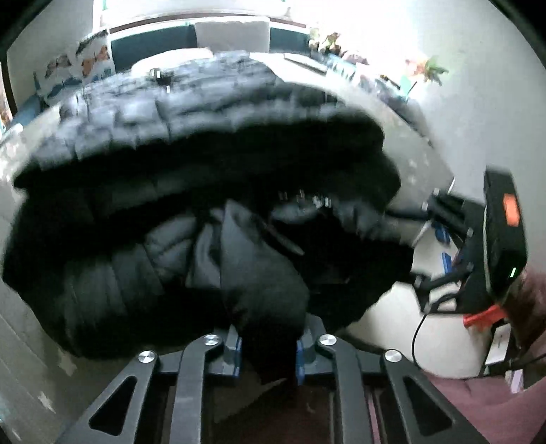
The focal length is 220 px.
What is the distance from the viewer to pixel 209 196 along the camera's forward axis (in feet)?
0.58

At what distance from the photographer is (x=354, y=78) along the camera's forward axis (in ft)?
5.39

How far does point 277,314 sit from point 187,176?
13.3cm

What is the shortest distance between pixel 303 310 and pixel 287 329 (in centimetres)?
1.1

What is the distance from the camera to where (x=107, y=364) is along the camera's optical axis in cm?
12.7

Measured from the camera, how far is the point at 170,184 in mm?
159

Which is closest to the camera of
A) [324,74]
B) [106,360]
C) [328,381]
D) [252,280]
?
[328,381]

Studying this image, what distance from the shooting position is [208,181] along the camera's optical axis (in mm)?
174

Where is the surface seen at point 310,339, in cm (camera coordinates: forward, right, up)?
(8.1, 1.6, -4.9)

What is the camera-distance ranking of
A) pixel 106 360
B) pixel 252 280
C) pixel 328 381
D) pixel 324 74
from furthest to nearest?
pixel 324 74 > pixel 106 360 > pixel 252 280 > pixel 328 381

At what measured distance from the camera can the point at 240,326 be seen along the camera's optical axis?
85 mm

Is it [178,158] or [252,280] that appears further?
[178,158]

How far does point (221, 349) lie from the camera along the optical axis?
0.248ft

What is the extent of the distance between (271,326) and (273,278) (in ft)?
0.07

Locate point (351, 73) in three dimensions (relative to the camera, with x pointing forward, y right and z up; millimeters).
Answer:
(1659, 758, 1473)

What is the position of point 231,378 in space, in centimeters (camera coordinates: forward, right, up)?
(6.3, -1.5, -5.7)

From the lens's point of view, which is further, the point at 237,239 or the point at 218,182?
the point at 218,182

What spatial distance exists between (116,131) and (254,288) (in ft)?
0.61

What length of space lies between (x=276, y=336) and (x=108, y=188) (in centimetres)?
16.9

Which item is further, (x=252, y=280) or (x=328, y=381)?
(x=252, y=280)

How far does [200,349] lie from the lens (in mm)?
70

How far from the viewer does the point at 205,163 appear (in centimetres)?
17.5

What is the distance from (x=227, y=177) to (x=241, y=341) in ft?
0.45
